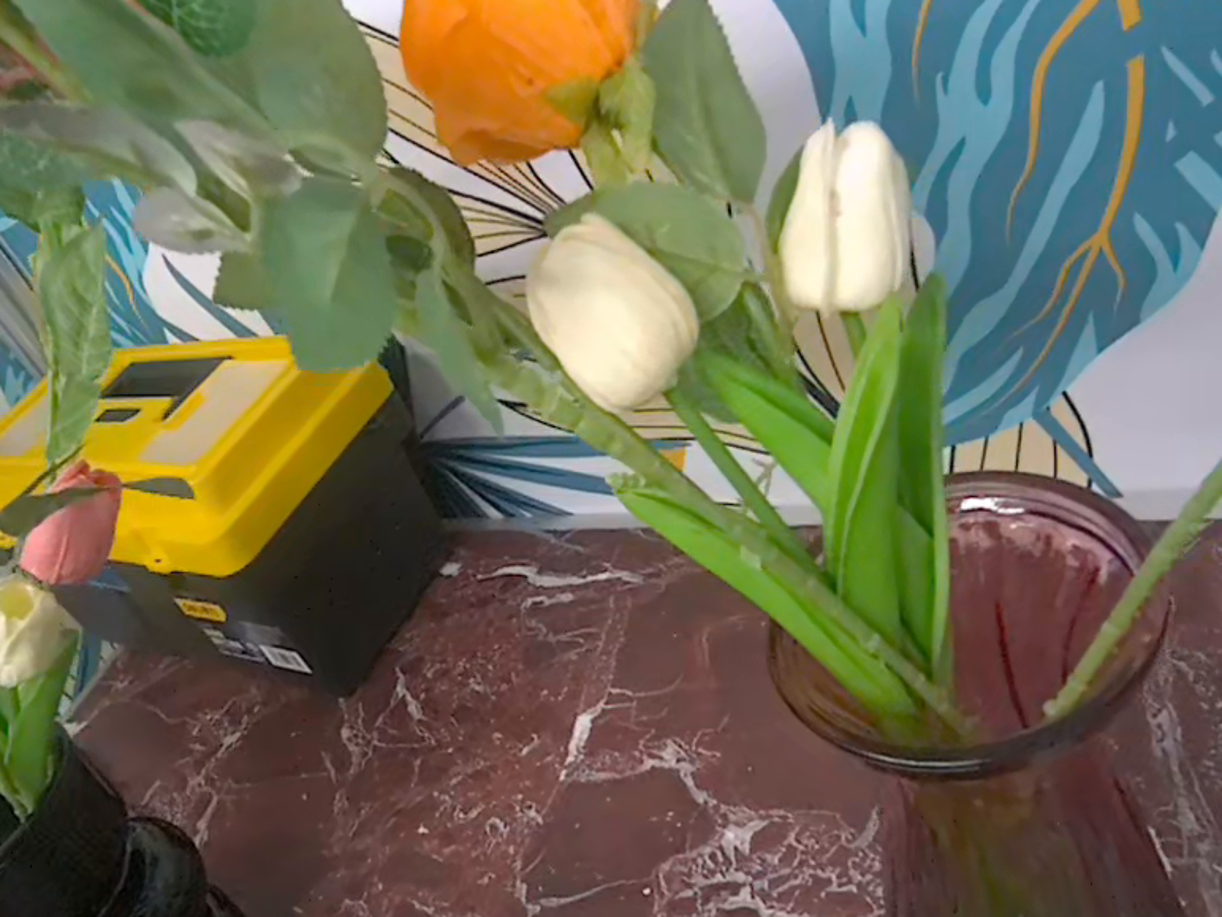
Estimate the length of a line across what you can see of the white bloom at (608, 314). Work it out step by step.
True span ≈ 4.3 cm
Opposite edges: (544, 250), (673, 379)
Span in the image = √((673 − 544)² + (379 − 250)²) = 182 px
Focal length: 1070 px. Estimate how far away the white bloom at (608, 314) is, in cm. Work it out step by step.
Depth = focal length × true span ÷ span in the image = 1070 × 4.3 ÷ 182 = 25.3 cm
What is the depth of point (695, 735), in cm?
57.8
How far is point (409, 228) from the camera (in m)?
0.205
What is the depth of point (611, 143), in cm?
27.8
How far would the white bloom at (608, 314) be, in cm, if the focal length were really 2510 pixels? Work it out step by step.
Depth = focal length × true span ÷ span in the image = 2510 × 4.3 ÷ 182 = 59.3 cm
